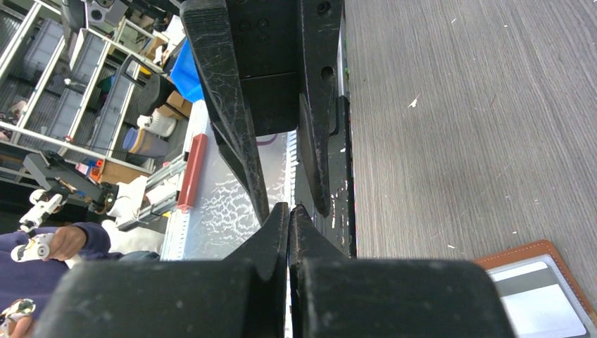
- How far is the card holder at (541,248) laterally from where the fingertips are, in metres?
- right by 0.211 m
- 0.01 m forward along the gripper axis — would that still leave it short of the card holder? (yes/no)
- yes
